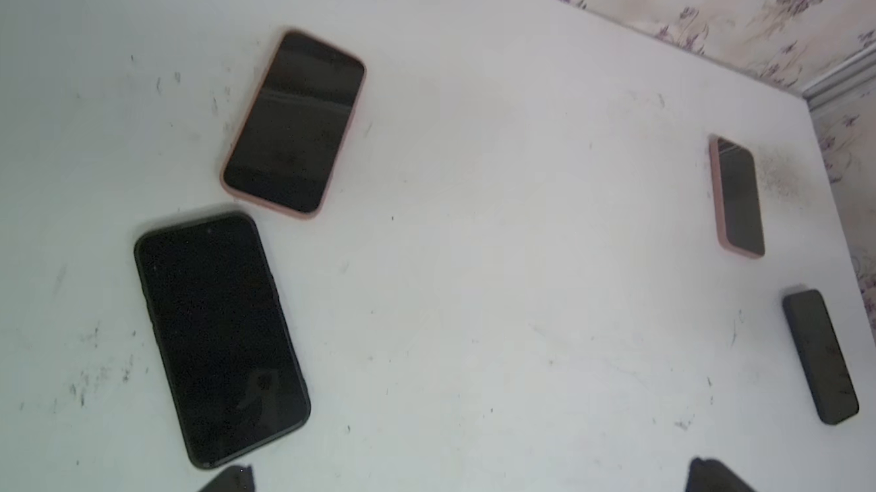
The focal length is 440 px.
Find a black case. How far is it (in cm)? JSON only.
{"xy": [219, 338], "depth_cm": 29.7}
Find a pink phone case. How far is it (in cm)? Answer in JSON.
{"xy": [295, 122], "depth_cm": 35.8}
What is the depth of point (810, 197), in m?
0.67
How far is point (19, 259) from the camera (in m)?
0.27
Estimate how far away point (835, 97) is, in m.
0.78
